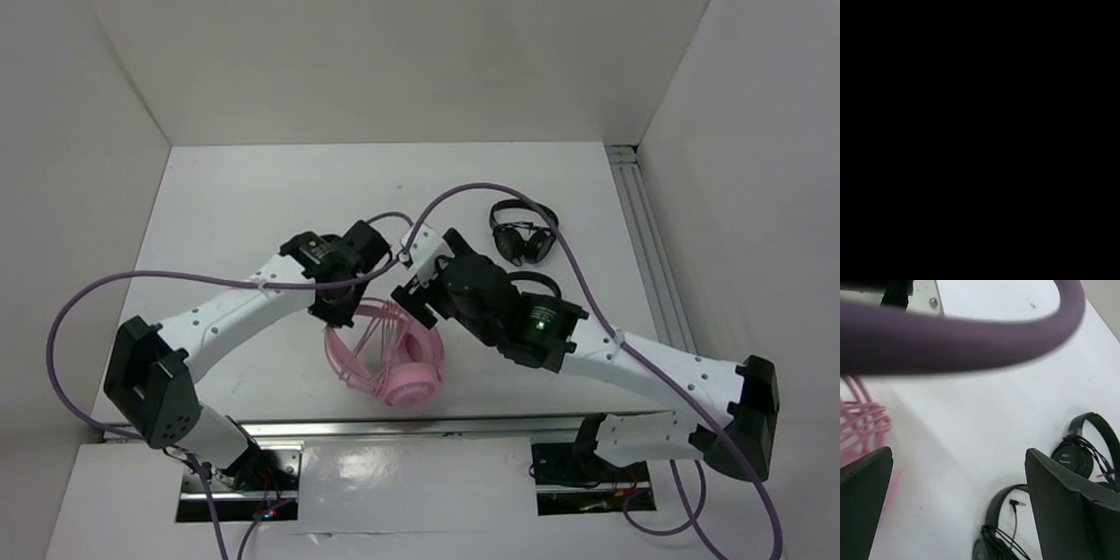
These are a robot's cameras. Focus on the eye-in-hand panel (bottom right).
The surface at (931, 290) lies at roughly 161 millimeters from the camera.
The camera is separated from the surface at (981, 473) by 404 millimeters.
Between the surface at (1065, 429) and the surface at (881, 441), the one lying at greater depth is the surface at (1065, 429).
